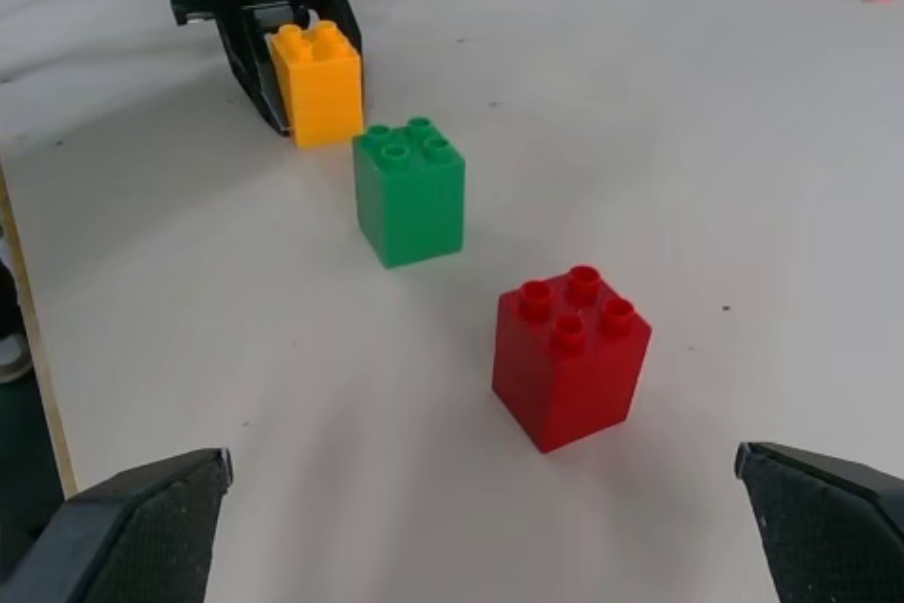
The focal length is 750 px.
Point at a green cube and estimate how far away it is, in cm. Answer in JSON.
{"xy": [409, 167], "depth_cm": 24.7}
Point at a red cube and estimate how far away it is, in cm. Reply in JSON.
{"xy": [572, 341], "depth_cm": 18.4}
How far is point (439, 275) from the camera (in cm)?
26.5
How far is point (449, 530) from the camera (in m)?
0.19
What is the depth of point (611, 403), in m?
0.21
